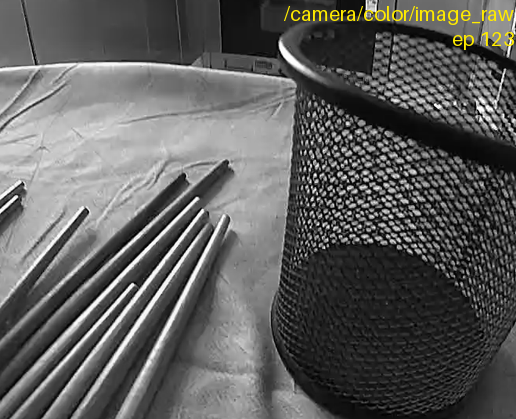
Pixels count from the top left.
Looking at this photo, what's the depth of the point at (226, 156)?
23.9 cm.
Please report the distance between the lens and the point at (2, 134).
25.9 cm.
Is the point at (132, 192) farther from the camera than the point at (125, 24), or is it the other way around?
The point at (125, 24).
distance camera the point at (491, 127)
13.7 cm.
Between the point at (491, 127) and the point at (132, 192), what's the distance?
15.0 cm.
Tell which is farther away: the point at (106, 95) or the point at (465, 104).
The point at (106, 95).
